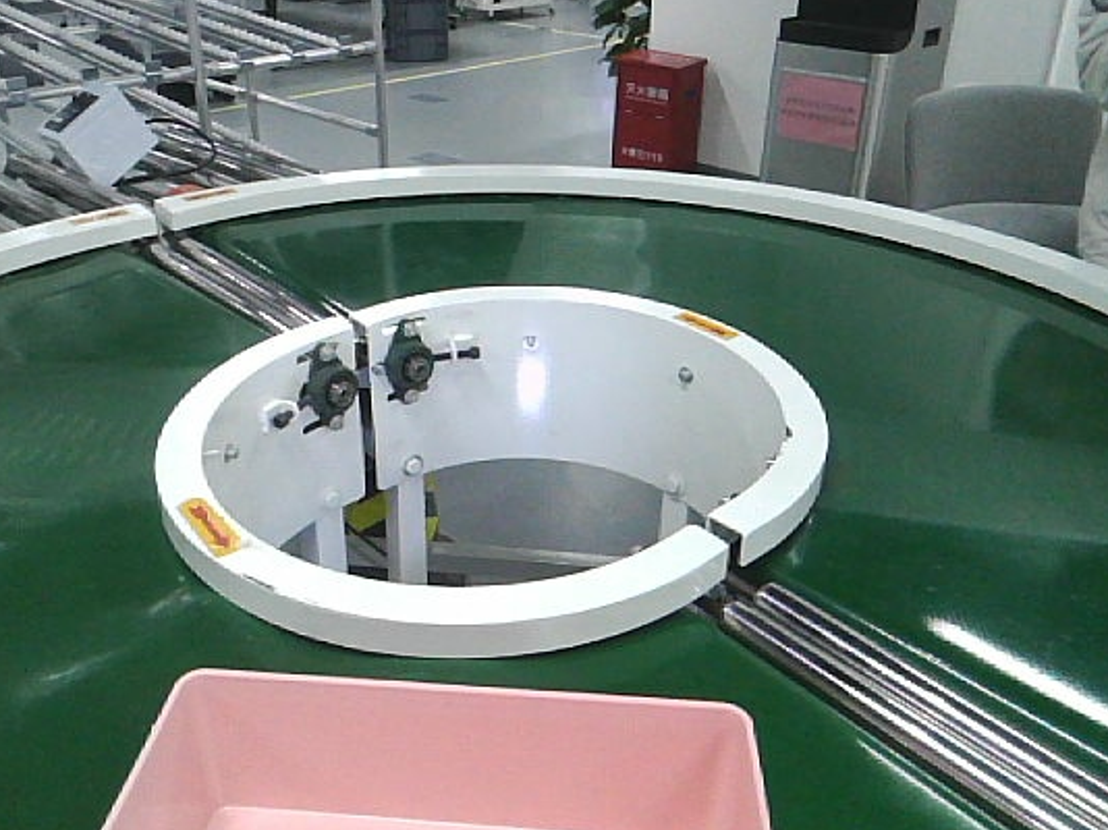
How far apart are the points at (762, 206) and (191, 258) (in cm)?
89.1
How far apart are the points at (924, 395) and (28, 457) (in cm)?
93.8
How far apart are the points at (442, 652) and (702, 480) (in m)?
0.557
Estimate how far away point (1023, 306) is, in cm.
137.0
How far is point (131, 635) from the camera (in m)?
0.768
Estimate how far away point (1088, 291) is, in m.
1.290
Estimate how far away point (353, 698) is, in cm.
58.5
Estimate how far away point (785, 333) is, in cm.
124.4
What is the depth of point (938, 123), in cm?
216.7
